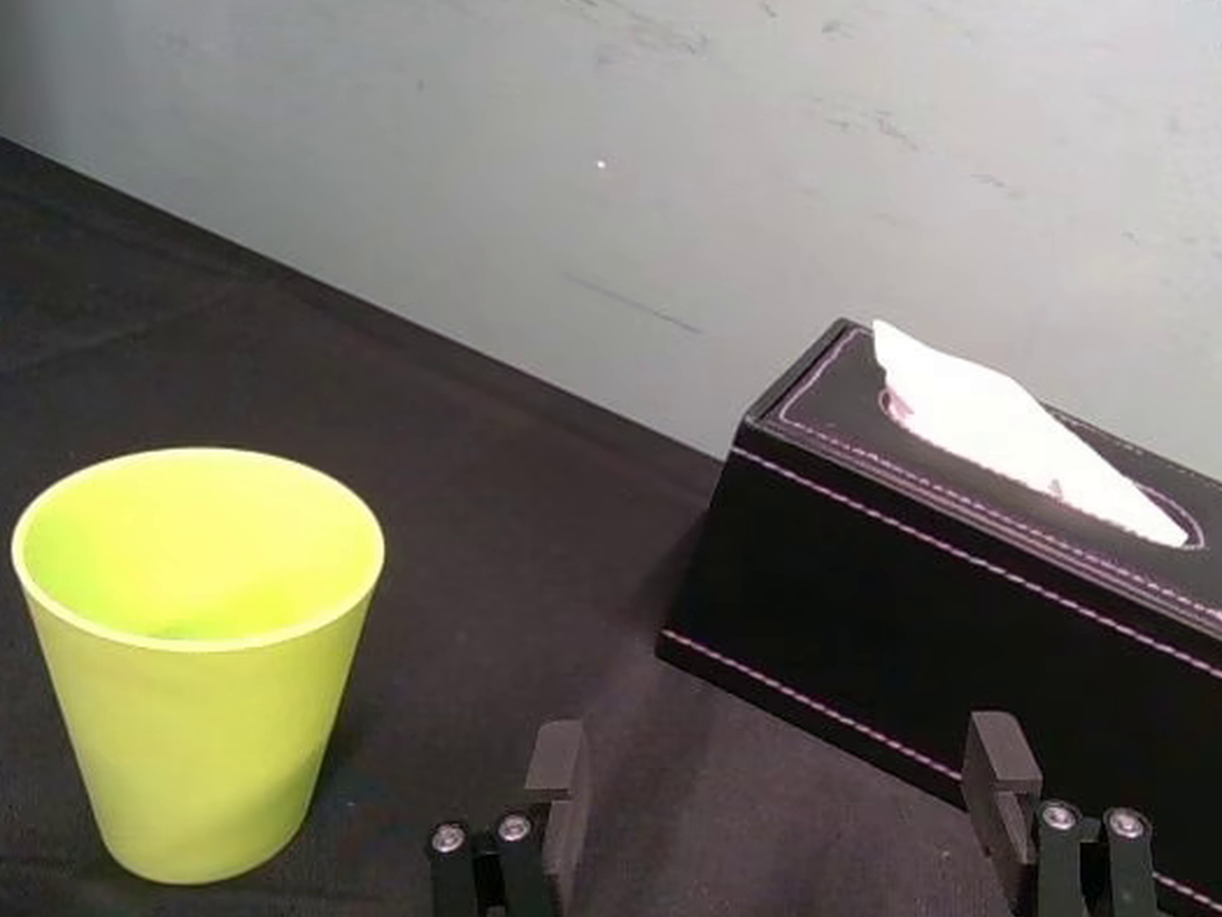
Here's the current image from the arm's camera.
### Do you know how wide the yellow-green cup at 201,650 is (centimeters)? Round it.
6

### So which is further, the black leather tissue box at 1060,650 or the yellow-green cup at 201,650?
black leather tissue box

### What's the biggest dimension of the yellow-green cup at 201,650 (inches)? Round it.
4

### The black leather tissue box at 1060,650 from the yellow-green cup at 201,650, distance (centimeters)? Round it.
21

